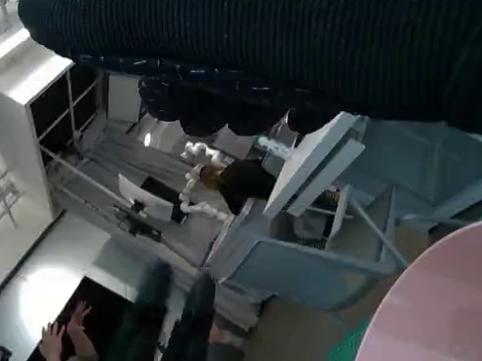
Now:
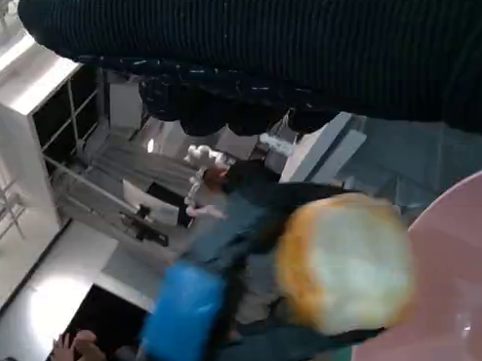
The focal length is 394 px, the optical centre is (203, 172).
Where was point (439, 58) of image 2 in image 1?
on the gripper
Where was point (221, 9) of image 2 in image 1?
moved
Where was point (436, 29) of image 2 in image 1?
on the gripper
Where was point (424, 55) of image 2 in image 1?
on the gripper
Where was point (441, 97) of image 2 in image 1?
on the gripper
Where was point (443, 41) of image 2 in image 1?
on the gripper
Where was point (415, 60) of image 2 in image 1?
on the gripper
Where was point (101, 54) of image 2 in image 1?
on the gripper
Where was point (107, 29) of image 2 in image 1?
on the gripper
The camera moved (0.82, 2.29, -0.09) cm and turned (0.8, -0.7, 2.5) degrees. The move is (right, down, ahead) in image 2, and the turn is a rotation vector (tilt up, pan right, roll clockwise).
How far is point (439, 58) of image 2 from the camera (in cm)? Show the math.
Match in image 1: it moves with the camera, so can't triangulate
Depth: about 7.0 cm
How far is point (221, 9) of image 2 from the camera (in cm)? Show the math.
Match in image 1: it moved, so can't triangulate
Depth: about 8.0 cm
